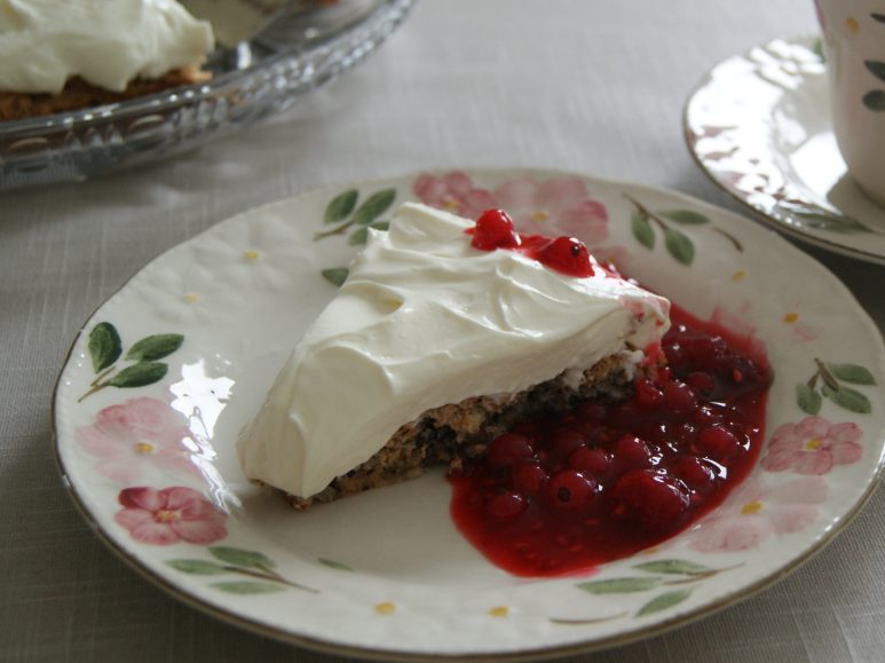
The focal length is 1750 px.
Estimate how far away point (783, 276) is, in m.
0.463
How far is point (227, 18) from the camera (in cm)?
62.4
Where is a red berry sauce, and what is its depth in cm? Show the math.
Pixel: (622, 459)
Opposite edges: (475, 545), (767, 373)
Size in the image = √((767 − 475)² + (545 − 373)²) = 339 px
Physical size ≈ 8.2 cm
Depth = focal length × physical size / size in the image = 1750 × 8.2 / 339 = 42.3 cm
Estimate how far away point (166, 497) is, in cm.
39.3
